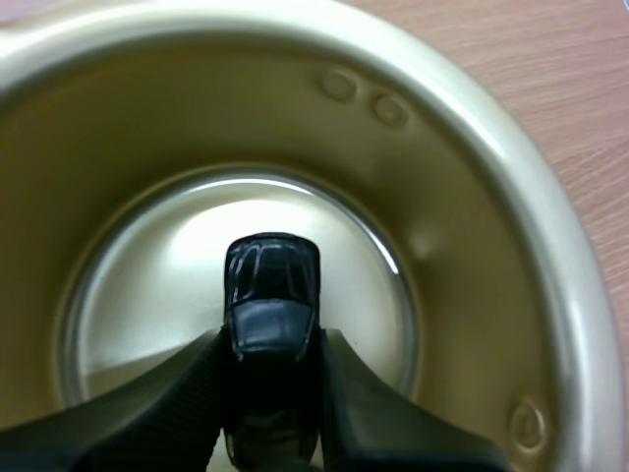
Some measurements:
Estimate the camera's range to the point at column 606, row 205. 15.9 cm.
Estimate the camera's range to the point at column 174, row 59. 9.4 cm.
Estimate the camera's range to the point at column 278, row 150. 13.7 cm.
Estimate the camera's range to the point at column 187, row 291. 13.9 cm.
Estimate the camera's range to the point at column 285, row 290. 10.4 cm.
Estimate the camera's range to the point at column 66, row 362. 13.0 cm.
